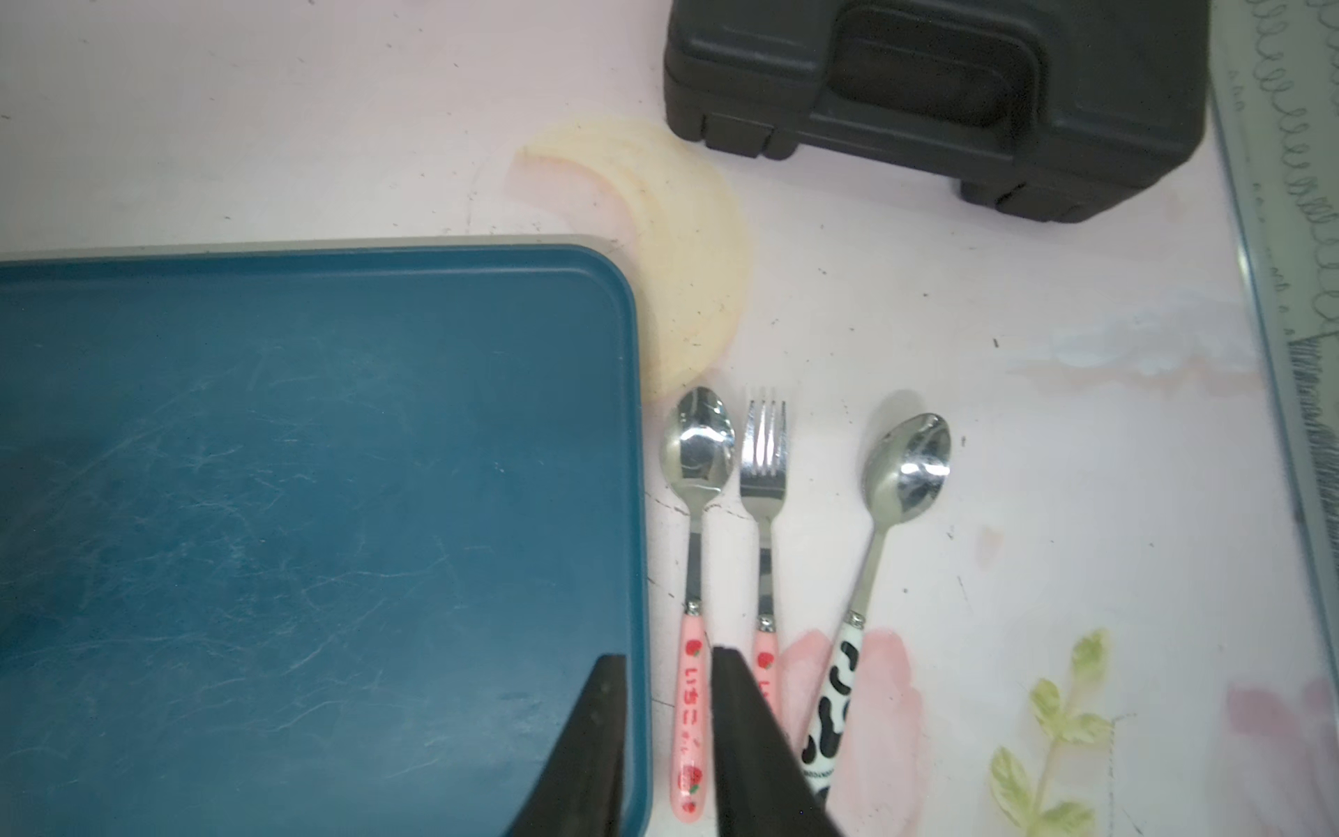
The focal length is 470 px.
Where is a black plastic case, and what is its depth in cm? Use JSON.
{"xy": [1043, 100], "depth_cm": 20.6}
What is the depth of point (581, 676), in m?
0.22
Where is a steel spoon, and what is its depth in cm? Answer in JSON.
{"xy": [909, 457], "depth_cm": 22.1}
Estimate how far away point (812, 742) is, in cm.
21.7
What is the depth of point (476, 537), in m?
0.22
